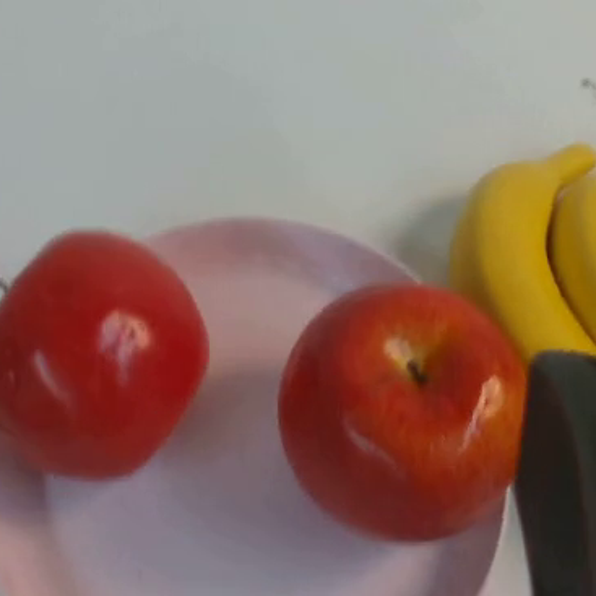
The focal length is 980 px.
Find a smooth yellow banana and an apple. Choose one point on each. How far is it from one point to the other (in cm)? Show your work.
Smooth yellow banana: pixel (497, 259), depth ≈ 35.9 cm
Apple: pixel (403, 385), depth ≈ 29.7 cm
Offset across the image ≈ 5.8 cm
Depth offset = 35.9 - 29.7 = 6.2 cm
Total distance = sqrt(offset across the image^2 + depth offset^2) = sqrt(5.8^2 + 6.2^2) = 8.5 cm
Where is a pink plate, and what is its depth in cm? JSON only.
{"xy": [215, 518], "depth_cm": 35.3}
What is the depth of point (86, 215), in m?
0.434
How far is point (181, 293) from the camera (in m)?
0.340
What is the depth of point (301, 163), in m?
0.439
